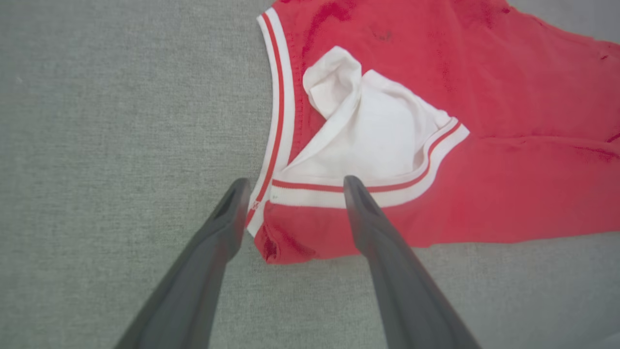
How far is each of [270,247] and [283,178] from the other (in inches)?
1.76

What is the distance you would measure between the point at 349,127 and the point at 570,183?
0.228 m

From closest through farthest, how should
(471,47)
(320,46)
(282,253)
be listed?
(282,253), (320,46), (471,47)

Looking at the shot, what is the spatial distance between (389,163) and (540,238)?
168mm

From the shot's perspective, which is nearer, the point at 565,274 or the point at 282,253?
the point at 282,253

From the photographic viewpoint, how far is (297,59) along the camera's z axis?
0.174 metres

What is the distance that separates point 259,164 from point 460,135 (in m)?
0.150

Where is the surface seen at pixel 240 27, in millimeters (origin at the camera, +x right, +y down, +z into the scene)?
(-53, -107, 181)

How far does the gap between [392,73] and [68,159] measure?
232 millimetres

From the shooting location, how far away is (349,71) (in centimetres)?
15.0

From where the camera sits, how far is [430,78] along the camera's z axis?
0.657ft

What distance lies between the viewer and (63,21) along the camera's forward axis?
6.24 inches

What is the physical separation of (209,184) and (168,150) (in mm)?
34

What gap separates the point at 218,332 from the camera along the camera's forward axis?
0.454 ft

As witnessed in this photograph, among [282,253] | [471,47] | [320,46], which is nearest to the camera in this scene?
[282,253]

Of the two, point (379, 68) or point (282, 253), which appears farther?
point (379, 68)

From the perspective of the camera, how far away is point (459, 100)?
0.202 meters

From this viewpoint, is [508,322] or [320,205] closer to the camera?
[320,205]

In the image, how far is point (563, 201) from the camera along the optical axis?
8.03 inches

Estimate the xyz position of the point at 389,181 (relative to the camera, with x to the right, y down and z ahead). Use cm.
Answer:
(5.1, 1.0, 15.1)

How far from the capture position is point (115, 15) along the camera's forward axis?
16.6 cm

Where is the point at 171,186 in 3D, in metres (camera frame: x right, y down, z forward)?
(-0.084, 0.013, 0.145)

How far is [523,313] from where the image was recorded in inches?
7.51
